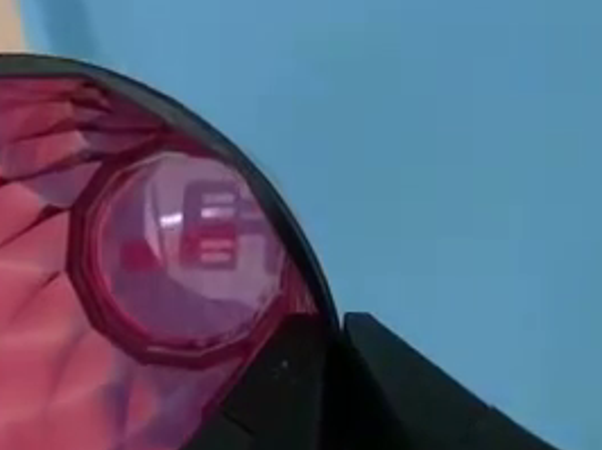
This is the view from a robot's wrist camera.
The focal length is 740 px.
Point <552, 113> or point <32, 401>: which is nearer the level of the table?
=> Point <552, 113> is lower.
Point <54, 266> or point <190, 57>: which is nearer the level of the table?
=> Point <190, 57> is lower.
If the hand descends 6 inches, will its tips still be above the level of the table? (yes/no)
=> Yes.
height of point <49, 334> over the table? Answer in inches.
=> Its height is 8.1 inches.
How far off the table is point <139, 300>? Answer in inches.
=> Its height is 7.9 inches.
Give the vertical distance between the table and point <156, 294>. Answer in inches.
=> It's 7.9 inches up.
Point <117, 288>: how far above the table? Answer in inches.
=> Its height is 7.9 inches.
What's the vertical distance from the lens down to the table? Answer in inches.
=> The camera is at 12.7 inches.
